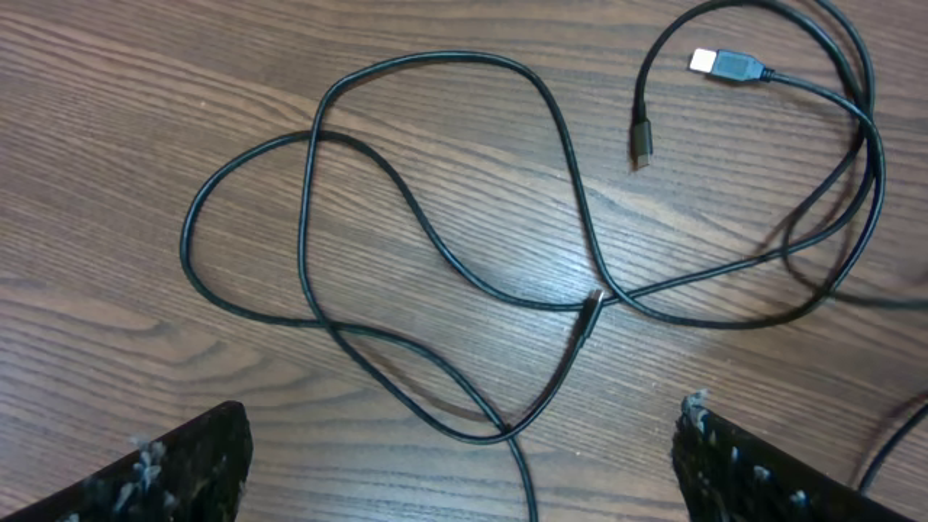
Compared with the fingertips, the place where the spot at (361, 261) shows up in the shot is higher.
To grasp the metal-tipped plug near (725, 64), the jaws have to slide right.
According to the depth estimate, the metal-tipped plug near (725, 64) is 29 cm from the camera.
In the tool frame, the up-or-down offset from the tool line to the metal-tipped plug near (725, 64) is 5 cm up.
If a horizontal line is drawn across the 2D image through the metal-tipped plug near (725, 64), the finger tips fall below it.
